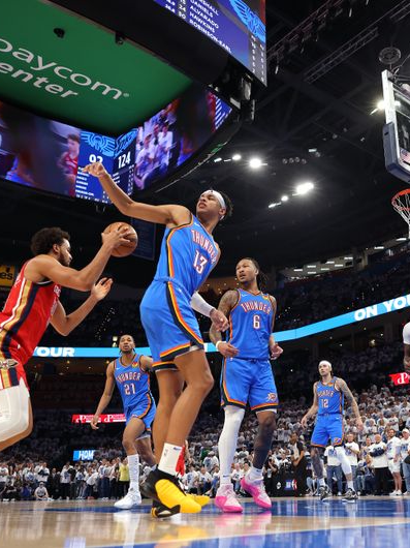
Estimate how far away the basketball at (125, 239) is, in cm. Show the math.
Edges: (120, 221), (120, 257)
Actual size ≈ 23.0 cm
Size in the image = 257 − 221 = 36 px
Focal length ≈ 550 px
Depth = focal length × actual size / size in the image = 550 × 23.0 / 36 = 351.4 cm
